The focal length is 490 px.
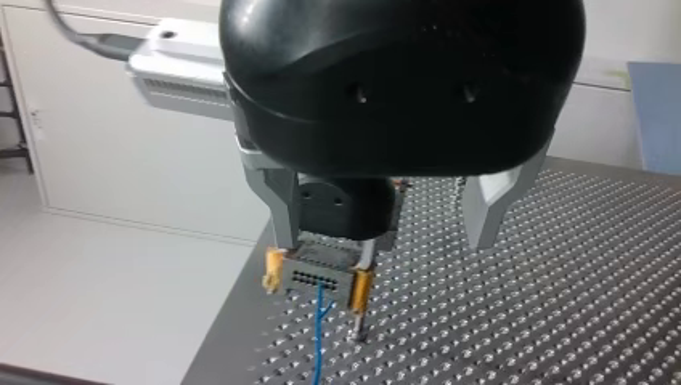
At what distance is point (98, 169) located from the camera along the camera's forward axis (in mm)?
1647

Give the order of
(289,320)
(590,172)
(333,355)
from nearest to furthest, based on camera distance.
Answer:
(333,355)
(289,320)
(590,172)

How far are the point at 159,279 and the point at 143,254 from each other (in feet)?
0.497

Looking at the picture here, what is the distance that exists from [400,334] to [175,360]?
1.003 m

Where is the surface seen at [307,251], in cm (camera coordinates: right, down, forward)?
(-2.2, 2.9, 29.2)

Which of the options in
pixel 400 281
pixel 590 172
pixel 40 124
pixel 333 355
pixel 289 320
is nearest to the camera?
pixel 333 355

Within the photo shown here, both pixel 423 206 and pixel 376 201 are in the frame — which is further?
pixel 423 206

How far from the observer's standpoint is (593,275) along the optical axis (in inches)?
22.94

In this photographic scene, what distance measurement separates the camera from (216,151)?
156.4cm

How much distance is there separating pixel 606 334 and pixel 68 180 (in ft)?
5.615

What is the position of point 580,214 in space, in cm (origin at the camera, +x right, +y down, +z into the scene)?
(34.3, 1.6, 71.3)

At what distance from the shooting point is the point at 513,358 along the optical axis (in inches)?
17.79

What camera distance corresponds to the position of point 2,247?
1.585 meters

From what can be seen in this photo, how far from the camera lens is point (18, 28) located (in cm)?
141.5

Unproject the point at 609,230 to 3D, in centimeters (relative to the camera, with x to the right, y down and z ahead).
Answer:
(36.8, 3.8, 68.2)

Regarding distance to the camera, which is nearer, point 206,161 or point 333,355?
point 333,355

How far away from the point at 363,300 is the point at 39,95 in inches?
63.47

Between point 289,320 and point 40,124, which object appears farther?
point 40,124

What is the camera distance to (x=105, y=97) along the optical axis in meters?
1.502

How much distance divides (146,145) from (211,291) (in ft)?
1.688

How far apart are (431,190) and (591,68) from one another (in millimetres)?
816

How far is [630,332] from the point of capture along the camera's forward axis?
1.643ft

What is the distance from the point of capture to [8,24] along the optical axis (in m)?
1.413
